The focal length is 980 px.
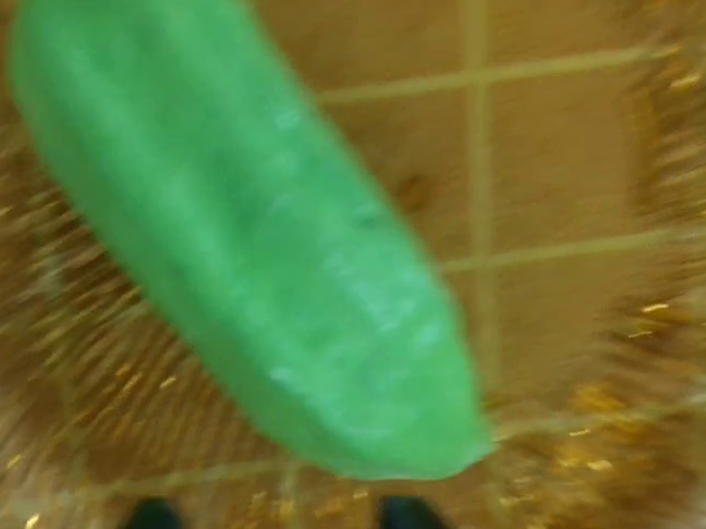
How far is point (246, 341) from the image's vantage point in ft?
0.563

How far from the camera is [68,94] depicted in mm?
169

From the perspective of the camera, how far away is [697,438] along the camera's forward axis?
0.751 ft

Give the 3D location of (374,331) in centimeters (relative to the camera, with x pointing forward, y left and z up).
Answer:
(17.1, -0.4, -1.2)

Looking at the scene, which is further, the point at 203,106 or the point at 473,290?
the point at 473,290

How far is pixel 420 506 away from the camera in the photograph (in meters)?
0.111

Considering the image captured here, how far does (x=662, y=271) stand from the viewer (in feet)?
0.729

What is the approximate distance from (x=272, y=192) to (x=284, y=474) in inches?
3.08

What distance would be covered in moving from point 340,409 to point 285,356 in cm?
1.4

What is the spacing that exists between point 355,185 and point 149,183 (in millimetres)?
35

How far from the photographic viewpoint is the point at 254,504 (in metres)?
0.216

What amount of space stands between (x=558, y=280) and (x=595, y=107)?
0.037 m

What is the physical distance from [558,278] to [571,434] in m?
0.036

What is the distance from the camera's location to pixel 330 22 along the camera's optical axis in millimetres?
206

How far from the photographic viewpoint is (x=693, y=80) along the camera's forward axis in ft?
0.710

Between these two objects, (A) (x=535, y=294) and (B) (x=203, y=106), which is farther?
(A) (x=535, y=294)

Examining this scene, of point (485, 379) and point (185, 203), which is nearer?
point (185, 203)

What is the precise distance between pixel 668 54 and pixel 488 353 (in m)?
0.072

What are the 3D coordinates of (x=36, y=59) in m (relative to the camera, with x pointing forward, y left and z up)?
(0.171, 0.056, 0.036)

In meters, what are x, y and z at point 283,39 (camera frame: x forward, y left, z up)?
(0.206, 0.014, 0.046)

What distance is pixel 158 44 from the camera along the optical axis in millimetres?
164
